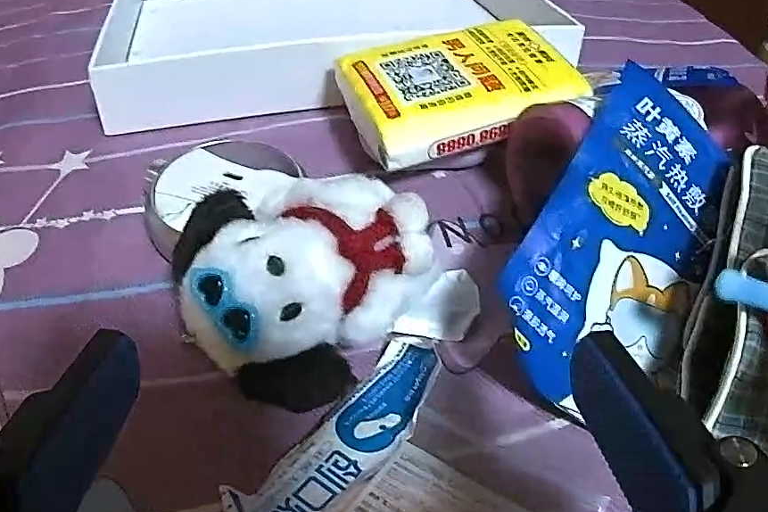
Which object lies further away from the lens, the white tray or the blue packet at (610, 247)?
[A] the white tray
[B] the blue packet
[A] the white tray
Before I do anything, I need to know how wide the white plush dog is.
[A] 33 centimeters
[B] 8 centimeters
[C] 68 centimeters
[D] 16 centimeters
[B] 8 centimeters
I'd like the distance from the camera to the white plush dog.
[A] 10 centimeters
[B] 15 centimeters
[B] 15 centimeters
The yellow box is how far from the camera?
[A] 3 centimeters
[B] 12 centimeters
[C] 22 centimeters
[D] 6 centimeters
[C] 22 centimeters
